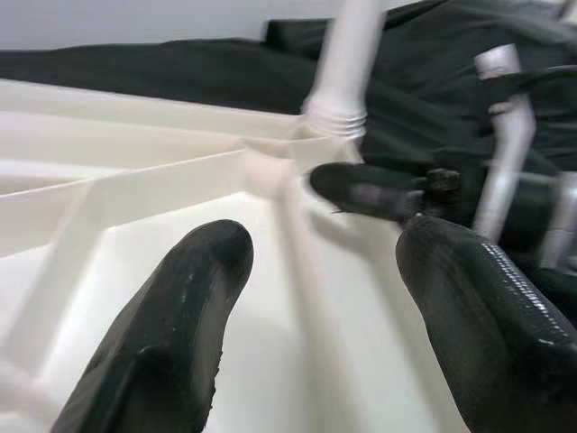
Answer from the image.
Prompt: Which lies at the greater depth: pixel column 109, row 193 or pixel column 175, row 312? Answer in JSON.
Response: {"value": "pixel column 109, row 193"}

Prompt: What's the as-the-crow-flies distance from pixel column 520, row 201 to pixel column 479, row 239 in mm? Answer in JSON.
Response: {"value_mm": 137}

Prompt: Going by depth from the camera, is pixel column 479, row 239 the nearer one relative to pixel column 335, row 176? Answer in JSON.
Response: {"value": true}

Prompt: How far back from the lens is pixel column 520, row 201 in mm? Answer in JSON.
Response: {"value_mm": 187}

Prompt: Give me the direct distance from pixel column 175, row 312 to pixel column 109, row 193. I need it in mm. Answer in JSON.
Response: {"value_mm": 161}

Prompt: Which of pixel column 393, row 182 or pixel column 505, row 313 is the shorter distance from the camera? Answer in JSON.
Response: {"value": "pixel column 505, row 313"}

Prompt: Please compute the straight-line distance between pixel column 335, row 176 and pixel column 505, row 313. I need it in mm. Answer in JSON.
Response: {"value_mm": 158}

